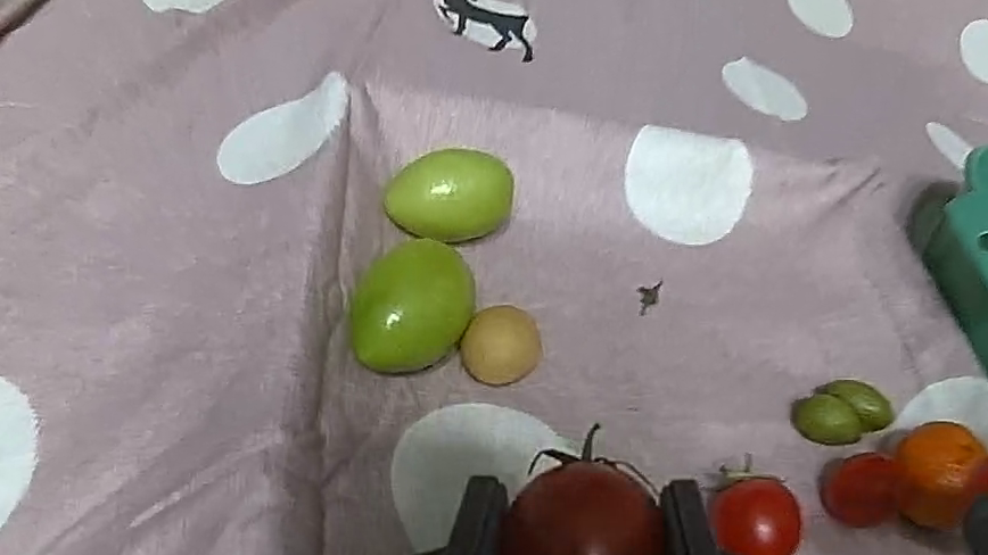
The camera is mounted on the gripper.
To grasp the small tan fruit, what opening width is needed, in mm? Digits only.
28
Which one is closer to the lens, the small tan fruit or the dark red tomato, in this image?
dark red tomato
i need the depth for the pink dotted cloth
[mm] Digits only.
209
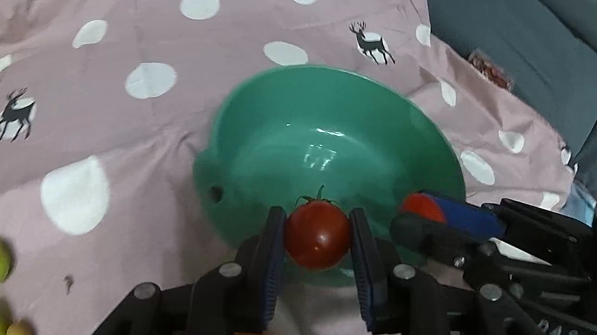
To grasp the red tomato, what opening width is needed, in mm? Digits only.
29
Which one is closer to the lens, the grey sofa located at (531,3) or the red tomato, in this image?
red tomato
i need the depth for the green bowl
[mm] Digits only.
286
